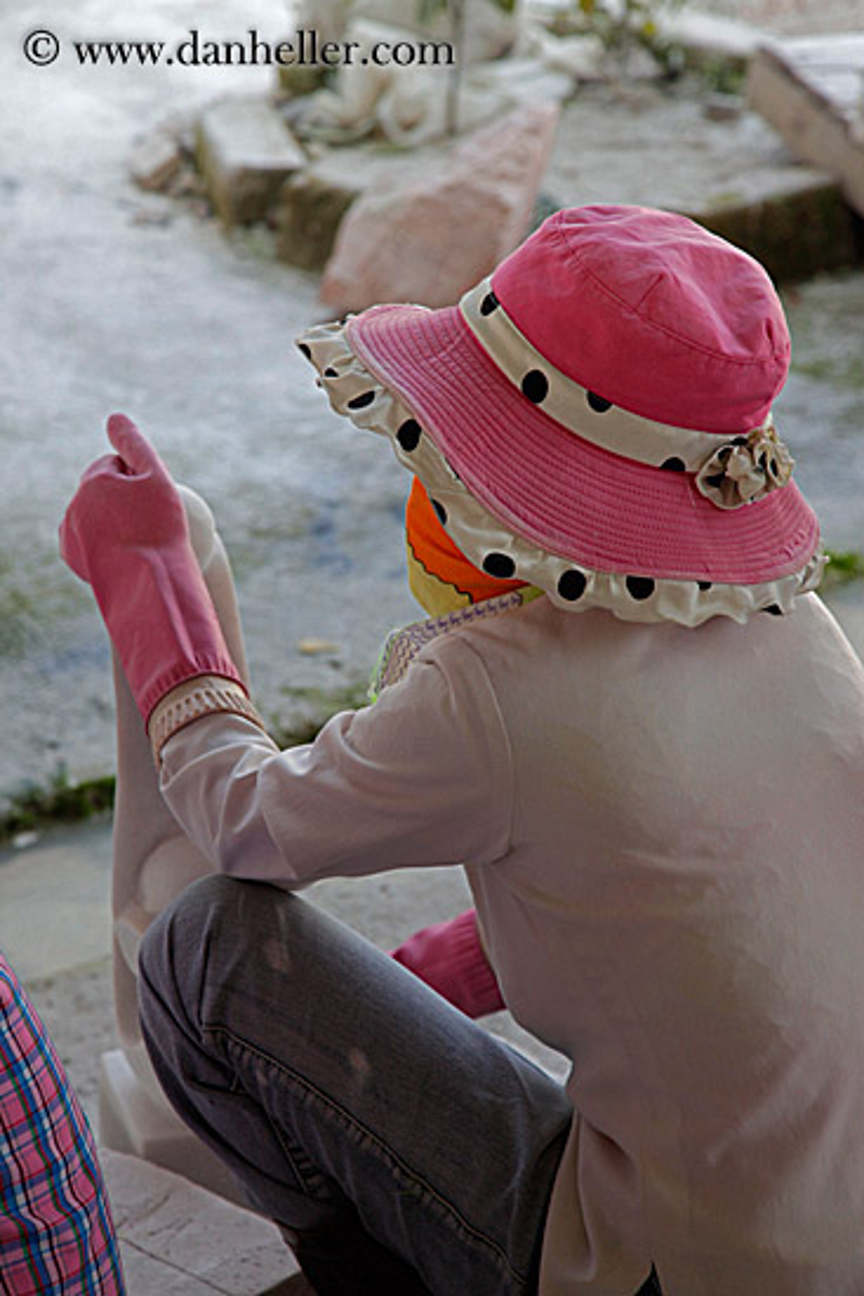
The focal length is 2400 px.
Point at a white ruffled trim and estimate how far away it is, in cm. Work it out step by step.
Position in the image: (504, 540)
Edge pixels: (297, 342), (787, 611)
Size in pixels = sqrt((787 - 297)^2 + (611 - 342)^2) = 559 px
Real size ≈ 33.0 cm
Depth = focal length * real size / size in pixels = 2400 * 33.0 / 559 = 141.7 cm
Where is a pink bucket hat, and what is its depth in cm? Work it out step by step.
Position in the image: (596, 415)
Edge pixels: (375, 307), (818, 529)
Size in pixels = sqrt((818 - 375)^2 + (529 - 307)^2) = 496 px
Real size ≈ 29.1 cm
Depth = focal length * real size / size in pixels = 2400 * 29.1 / 496 = 140.8 cm
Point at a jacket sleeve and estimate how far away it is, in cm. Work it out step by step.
Position in the image: (354, 783)
Edge pixels: (175, 816), (509, 755)
Size in pixels = sqrt((509 - 175)^2 + (816 - 755)^2) = 340 px
Real size ≈ 20.5 cm
Depth = focal length * real size / size in pixels = 2400 * 20.5 / 340 = 144.7 cm
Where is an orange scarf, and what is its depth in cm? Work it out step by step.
Position in the image: (443, 564)
Edge pixels: (406, 507), (472, 602)
Size in pixels = sqrt((472 - 406)^2 + (602 - 507)^2) = 116 px
Real size ≈ 7.1 cm
Depth = focal length * real size / size in pixels = 2400 * 7.1 / 116 = 146.9 cm
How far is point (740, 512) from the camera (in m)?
1.435
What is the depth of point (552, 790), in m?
1.398
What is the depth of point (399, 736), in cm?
141.7
